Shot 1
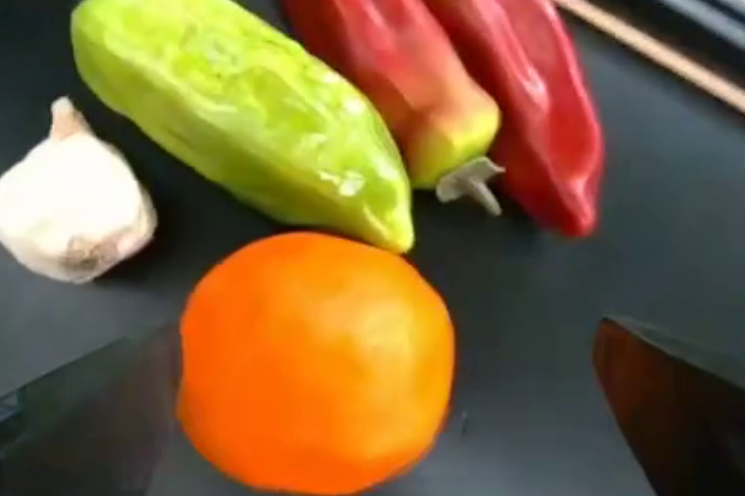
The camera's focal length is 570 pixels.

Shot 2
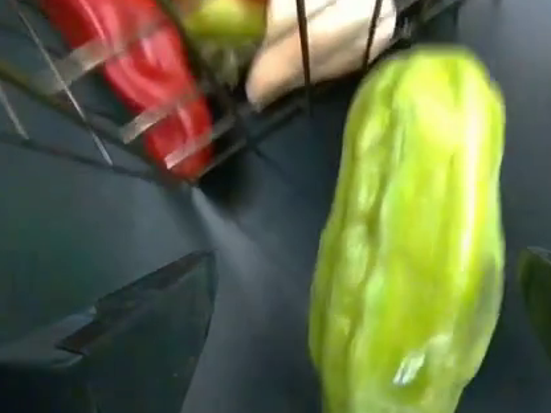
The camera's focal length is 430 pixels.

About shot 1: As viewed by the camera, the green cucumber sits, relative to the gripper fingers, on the left.
